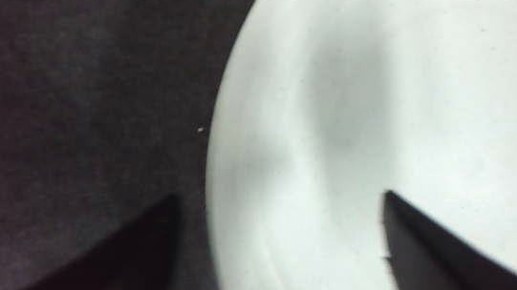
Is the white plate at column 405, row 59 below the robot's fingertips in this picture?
no
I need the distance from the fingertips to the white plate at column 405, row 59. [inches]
2.7
